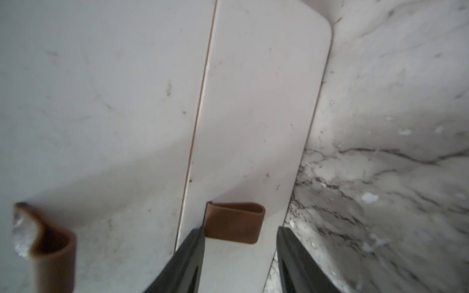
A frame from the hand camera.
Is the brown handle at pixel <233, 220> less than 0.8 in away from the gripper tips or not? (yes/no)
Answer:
yes
